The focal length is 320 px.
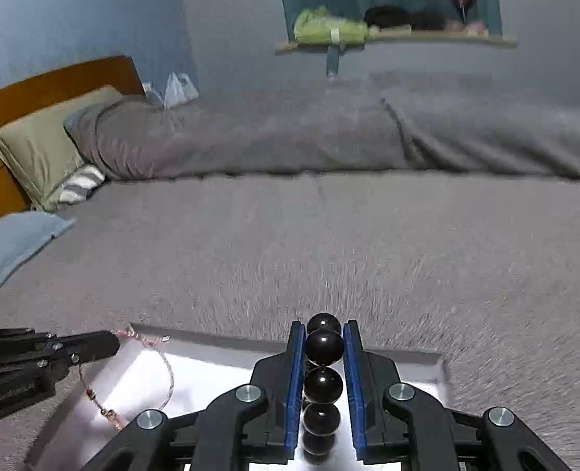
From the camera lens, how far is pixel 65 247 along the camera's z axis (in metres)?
0.601

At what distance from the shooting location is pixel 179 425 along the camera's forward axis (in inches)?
2.63

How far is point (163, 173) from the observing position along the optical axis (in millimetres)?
823

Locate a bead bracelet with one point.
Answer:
(324, 345)

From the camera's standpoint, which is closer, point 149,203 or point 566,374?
point 566,374

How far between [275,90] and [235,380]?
1086 mm

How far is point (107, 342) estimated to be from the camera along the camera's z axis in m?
0.187

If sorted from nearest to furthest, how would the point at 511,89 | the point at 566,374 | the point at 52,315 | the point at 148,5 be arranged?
the point at 566,374 → the point at 52,315 → the point at 511,89 → the point at 148,5

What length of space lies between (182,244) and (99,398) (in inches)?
11.14

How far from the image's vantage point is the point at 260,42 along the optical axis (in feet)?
6.428

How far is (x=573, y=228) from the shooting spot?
12.00 inches

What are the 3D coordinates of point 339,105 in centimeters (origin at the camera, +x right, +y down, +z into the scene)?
(11.1, -30.8, 70.8)

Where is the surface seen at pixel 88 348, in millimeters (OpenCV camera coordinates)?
(-135, 71, 171)

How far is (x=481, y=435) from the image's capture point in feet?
0.178

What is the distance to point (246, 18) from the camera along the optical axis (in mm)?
1886

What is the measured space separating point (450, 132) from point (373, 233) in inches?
11.25

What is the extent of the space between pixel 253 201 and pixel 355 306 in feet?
1.082

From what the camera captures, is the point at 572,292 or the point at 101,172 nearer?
the point at 572,292
